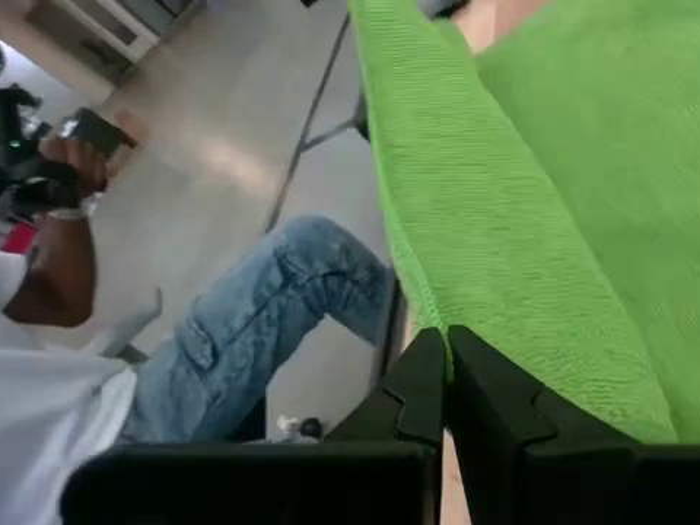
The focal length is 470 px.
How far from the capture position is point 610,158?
0.703 feet

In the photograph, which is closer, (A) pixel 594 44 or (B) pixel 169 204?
(A) pixel 594 44

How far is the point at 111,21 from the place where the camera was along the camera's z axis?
16.616 feet

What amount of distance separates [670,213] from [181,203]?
11.096 feet

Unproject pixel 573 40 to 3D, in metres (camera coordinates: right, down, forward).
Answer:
(0.135, -0.134, 0.271)

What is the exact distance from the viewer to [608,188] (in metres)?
0.207

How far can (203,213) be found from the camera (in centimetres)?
294.2

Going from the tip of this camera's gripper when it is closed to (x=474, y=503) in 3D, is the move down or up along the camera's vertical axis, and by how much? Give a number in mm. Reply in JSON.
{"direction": "down", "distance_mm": 22}

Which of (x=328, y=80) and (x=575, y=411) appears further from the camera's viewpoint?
(x=328, y=80)

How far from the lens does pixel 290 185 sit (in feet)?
7.682

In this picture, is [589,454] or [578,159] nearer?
[589,454]

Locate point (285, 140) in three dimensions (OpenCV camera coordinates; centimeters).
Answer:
(-35.2, -67.2, 265.6)

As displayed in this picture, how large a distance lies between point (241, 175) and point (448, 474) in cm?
277.9

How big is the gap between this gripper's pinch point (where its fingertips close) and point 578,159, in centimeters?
16.7

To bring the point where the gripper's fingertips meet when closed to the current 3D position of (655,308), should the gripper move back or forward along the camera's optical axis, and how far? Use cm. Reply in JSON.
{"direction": "forward", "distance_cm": 6.1}

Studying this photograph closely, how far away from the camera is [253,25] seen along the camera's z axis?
4.307m

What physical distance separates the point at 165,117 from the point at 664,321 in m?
5.202

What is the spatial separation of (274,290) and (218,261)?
6.084 ft

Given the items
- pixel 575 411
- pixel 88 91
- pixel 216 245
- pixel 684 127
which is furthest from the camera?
pixel 88 91

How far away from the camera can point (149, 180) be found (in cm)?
413.9

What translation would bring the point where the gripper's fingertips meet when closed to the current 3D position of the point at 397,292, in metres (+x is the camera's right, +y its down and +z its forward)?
(0.007, -0.002, 0.168)

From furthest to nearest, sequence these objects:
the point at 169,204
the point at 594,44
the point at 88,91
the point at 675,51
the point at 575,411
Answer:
the point at 88,91 > the point at 169,204 > the point at 594,44 > the point at 675,51 > the point at 575,411

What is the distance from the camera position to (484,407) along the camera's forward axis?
70mm

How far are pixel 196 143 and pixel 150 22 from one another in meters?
2.364

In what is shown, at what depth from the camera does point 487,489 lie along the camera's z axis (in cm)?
7.0

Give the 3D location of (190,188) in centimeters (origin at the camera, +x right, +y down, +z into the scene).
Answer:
(-107.9, -50.2, 333.5)

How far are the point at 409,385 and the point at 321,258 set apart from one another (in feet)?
2.110
